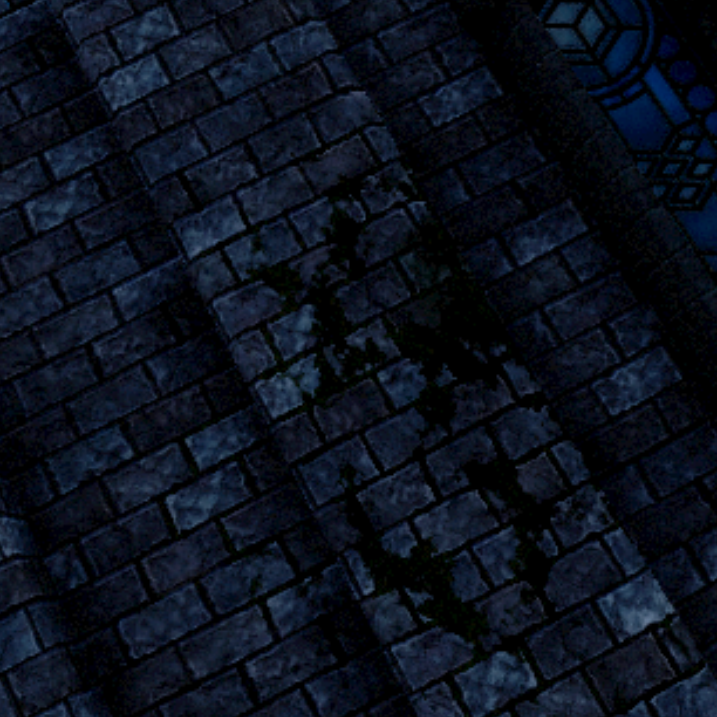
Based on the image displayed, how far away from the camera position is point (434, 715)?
8.27 ft

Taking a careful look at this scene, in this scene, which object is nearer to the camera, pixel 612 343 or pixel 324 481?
pixel 324 481

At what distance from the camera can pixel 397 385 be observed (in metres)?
2.89

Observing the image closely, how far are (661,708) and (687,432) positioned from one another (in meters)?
1.13

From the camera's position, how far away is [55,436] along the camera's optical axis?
3096 mm

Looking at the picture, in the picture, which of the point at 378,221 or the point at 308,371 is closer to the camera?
the point at 308,371

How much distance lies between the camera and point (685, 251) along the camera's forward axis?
3090mm

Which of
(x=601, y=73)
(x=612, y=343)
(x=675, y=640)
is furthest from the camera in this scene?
(x=601, y=73)

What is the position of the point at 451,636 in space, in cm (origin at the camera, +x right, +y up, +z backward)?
(33, -101, -261)

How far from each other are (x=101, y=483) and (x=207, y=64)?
1.81 m

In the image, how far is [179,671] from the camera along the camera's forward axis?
281 centimetres

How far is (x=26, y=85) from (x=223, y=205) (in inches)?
50.8

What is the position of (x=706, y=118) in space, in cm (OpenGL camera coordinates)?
(175, 118, -411)

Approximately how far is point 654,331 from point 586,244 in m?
0.47

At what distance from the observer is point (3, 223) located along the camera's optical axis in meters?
3.39

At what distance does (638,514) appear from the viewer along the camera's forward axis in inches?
120

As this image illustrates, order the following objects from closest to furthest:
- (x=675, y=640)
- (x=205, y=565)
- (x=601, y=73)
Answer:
1. (x=675, y=640)
2. (x=205, y=565)
3. (x=601, y=73)

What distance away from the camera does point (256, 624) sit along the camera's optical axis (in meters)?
2.87

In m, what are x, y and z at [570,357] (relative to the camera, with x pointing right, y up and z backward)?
(0.88, -0.02, -3.24)

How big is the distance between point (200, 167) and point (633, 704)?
103 inches

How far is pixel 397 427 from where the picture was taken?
2839mm

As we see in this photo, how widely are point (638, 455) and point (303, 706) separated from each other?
5.55 ft
